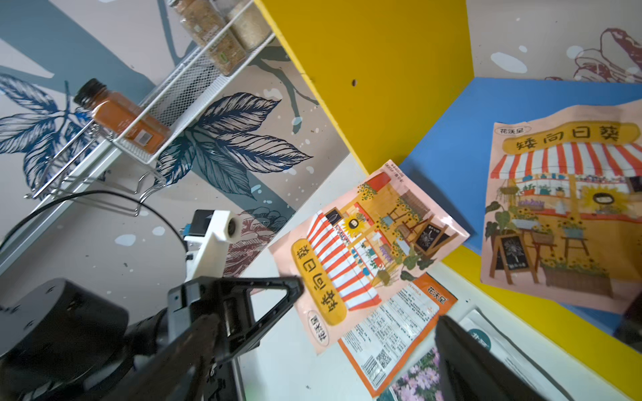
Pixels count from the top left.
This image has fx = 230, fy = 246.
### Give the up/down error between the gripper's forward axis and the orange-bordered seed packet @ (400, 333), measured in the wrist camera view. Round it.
Moving 0.22 m down aligns it.

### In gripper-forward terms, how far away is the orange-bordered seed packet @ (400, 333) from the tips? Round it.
Approx. 0.15 m.

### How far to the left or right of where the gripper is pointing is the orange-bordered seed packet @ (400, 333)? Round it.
It comes to 0.11 m right.

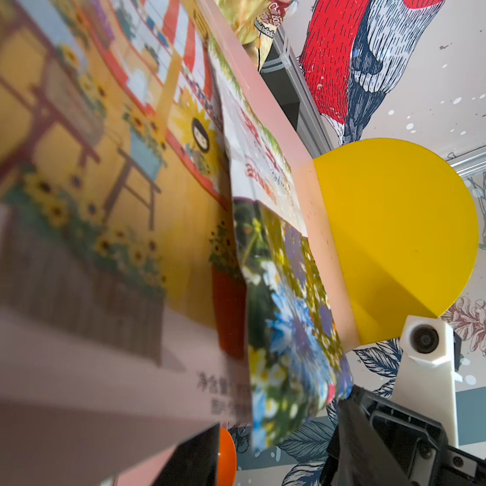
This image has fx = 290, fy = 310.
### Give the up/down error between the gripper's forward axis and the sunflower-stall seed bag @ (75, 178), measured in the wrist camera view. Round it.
Moving 0.08 m up aligns it.

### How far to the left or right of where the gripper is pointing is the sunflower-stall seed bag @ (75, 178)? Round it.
It comes to 0.03 m left.

